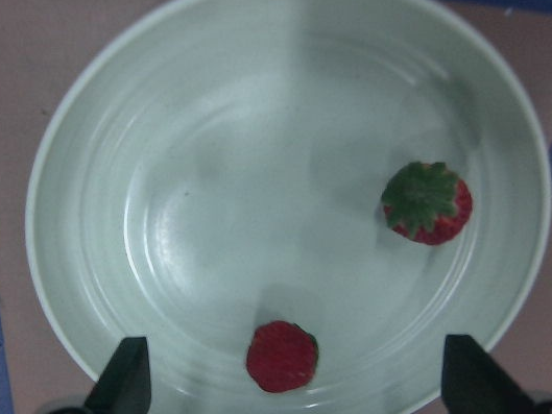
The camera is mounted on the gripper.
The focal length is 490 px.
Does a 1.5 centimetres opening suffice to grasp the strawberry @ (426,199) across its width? No.
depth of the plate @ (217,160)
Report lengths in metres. Around 0.188 metres.
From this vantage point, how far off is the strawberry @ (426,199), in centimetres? Around 17.5 centimetres.
